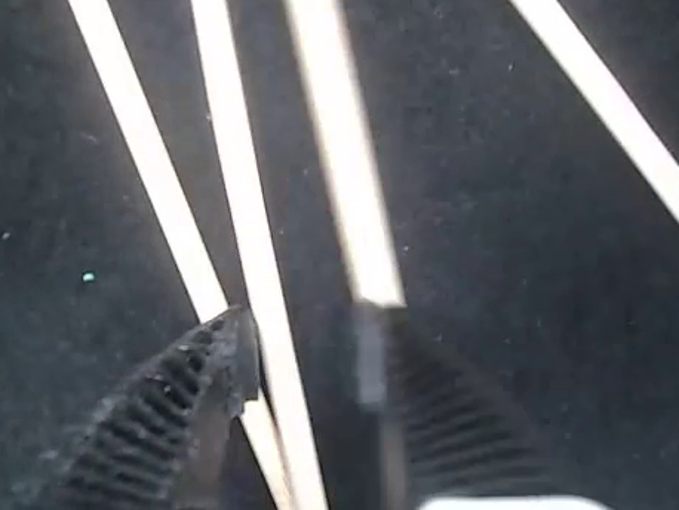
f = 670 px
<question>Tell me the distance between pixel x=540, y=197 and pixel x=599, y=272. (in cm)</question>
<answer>approximately 2.1 centimeters</answer>
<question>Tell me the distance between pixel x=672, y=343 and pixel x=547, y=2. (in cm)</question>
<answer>approximately 7.7 centimeters</answer>
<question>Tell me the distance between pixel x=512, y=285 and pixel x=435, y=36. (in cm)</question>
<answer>approximately 5.1 centimeters</answer>
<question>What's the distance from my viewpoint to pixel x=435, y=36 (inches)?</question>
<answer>approximately 4.7 inches</answer>
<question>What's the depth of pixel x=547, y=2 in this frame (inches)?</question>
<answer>approximately 4.8 inches</answer>
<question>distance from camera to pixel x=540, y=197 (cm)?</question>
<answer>approximately 13.2 centimeters</answer>
